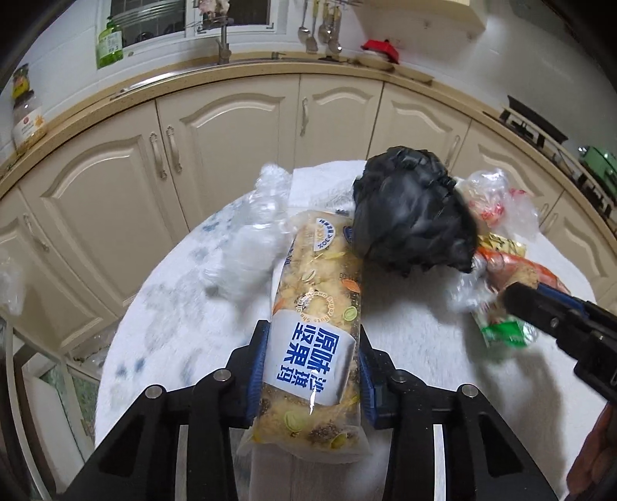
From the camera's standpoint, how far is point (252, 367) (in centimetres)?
8.6

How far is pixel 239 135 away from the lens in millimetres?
633

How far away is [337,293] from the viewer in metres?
0.118

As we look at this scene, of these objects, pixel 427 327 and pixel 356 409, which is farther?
pixel 427 327

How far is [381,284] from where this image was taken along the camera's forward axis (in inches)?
7.01

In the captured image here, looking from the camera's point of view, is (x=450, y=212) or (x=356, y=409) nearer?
(x=356, y=409)

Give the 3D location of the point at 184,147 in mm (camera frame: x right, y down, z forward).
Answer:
(-346, -337, 550)

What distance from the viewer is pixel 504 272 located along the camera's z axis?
6.05 inches

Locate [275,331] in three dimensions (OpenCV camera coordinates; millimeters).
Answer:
(-15, 27, 106)

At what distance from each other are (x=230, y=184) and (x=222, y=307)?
68.7 cm

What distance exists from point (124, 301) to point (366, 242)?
0.984m

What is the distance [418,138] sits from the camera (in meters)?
0.804

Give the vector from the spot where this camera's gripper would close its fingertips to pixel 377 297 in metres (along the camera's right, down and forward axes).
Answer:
(0.048, -0.015, 0.042)

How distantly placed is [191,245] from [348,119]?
0.891 m

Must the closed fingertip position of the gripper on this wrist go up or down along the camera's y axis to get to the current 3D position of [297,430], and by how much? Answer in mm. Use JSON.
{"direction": "down", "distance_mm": 28}

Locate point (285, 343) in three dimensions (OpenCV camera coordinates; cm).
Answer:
(-1.1, 3.1, 10.0)

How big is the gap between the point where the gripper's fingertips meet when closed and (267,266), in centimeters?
6.3

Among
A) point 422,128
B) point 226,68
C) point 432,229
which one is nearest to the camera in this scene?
point 432,229

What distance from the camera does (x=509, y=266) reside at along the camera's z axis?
5.99 inches

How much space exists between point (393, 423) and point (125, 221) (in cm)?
79.7

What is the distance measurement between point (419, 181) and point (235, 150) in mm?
682

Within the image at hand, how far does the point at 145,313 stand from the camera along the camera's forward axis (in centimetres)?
15.3

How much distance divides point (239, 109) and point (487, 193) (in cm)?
64.9

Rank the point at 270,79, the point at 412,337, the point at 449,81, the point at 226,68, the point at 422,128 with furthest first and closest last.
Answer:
the point at 449,81, the point at 422,128, the point at 270,79, the point at 226,68, the point at 412,337

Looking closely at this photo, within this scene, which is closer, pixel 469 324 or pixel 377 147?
pixel 469 324

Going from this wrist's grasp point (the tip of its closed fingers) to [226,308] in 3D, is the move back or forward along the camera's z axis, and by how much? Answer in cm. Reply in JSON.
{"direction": "forward", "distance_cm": 3.3}

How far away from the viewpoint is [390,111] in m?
0.828
